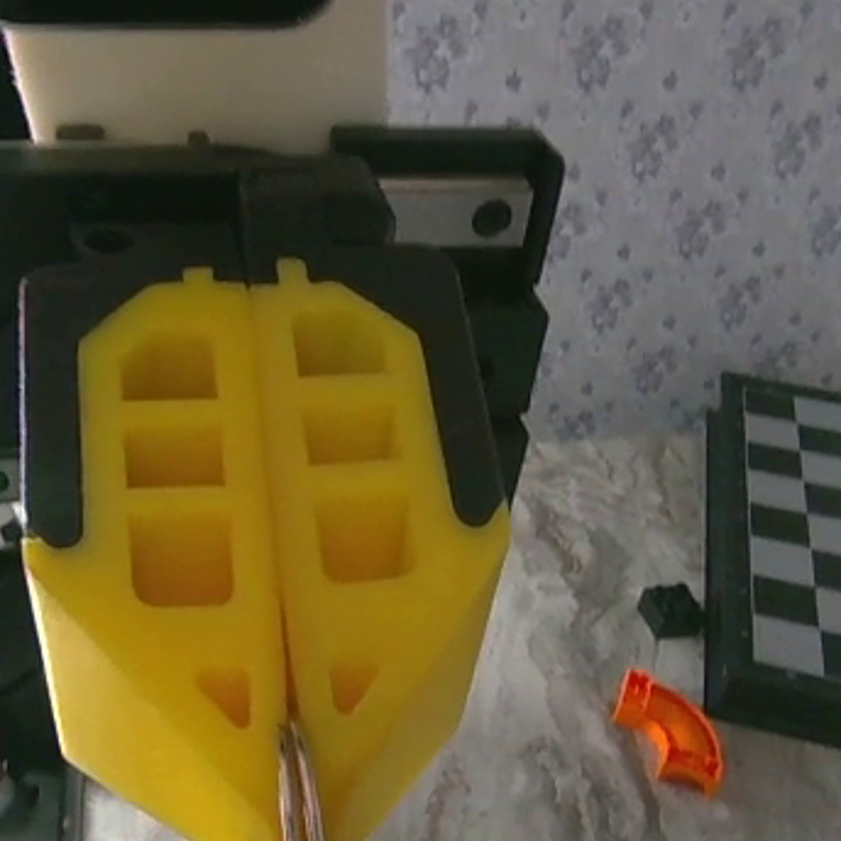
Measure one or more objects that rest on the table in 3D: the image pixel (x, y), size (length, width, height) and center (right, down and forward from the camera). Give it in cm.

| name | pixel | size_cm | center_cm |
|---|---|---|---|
| orange curved pipe | [688, 746] | [8.2, 4.4, 1.8] | [15.0, 19.0, 58.0] |
| small black block | [668, 612] | [3.9, 2.8, 2.0] | [17.1, 13.2, 66.5] |

